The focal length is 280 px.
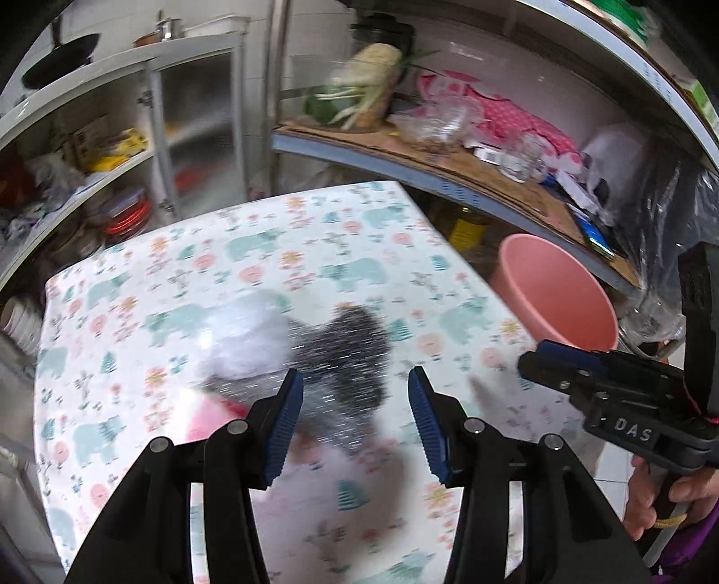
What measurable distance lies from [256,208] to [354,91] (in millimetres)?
309

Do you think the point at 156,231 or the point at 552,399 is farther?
the point at 156,231

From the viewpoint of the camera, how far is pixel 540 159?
382 mm

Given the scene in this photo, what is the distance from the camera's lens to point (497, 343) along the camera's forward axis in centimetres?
24.0

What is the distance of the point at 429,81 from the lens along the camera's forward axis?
20.65 inches

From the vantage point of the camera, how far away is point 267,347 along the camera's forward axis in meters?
0.162

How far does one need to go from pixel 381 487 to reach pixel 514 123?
743mm

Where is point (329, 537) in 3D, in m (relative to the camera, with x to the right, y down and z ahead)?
(-0.018, 0.145, 0.127)

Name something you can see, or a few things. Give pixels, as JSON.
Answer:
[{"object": "dark steel-wool scourer", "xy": [346, 351]}, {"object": "clear bag", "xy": [245, 332]}]

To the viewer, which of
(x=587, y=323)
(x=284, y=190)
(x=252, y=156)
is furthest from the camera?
(x=284, y=190)

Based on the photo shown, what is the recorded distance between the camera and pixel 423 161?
16.09 inches

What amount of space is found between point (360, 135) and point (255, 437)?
522mm

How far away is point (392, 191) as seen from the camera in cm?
37.2

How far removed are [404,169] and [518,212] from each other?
0.689 ft

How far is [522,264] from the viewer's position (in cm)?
38.8

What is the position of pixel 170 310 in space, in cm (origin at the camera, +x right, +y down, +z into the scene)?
(-17.3, 0.5, 21.3)

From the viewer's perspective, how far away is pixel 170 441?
0.210 ft
